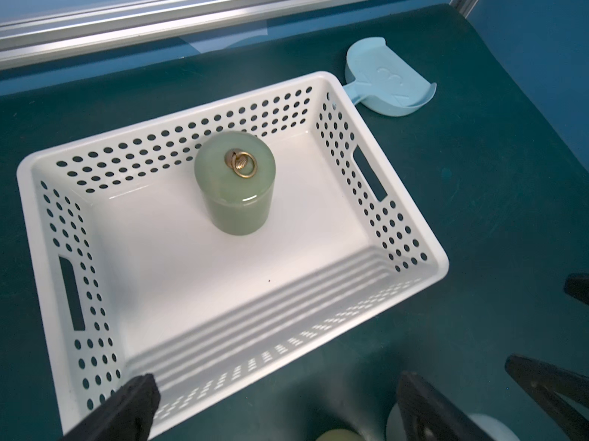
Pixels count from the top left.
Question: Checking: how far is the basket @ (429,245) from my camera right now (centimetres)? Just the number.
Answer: 24.4

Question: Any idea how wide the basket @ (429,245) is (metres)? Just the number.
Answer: 0.335

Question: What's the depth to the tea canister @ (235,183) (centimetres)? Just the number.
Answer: 22.9

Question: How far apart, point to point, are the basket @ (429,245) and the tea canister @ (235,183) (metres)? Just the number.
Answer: 0.195

